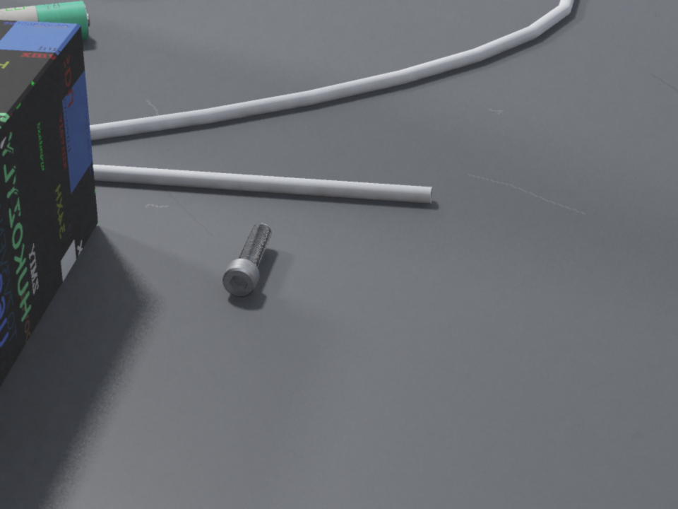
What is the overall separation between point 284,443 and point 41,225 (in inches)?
3.75

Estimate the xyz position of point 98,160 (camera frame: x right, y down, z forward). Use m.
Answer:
(-0.077, -0.030, 0.533)

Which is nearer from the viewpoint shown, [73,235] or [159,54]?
[73,235]

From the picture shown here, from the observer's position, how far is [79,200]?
0.47 meters

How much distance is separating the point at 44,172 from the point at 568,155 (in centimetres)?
17.8

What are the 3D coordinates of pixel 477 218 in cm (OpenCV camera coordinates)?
(4.1, -1.1, 49.7)

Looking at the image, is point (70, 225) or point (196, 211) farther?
point (196, 211)

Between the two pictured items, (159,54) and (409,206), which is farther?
(159,54)

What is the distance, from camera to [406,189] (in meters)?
0.50

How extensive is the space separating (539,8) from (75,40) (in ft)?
0.80

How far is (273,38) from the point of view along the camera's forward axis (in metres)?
0.62

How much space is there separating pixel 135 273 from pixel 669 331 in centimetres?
14.9

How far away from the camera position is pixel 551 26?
0.63 meters

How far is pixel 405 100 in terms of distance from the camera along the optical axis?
22.55 inches

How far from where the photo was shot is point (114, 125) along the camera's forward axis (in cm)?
54.5

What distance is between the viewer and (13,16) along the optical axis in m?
0.61

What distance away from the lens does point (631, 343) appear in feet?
1.43
